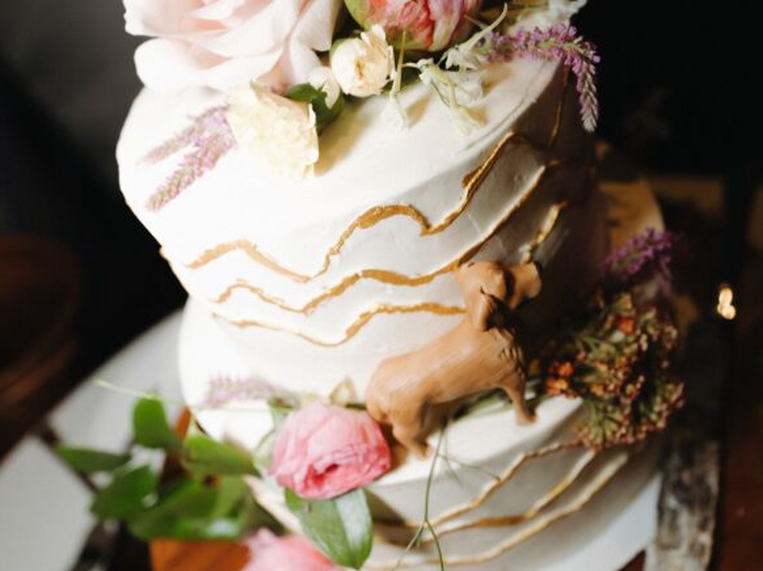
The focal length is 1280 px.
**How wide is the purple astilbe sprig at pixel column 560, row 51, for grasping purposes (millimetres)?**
12 millimetres

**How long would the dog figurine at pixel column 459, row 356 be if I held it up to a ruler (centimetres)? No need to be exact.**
8 centimetres

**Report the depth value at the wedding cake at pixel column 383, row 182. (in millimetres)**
439 millimetres

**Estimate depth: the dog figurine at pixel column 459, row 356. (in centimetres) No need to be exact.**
46 centimetres

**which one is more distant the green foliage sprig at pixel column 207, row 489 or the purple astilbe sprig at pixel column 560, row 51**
the green foliage sprig

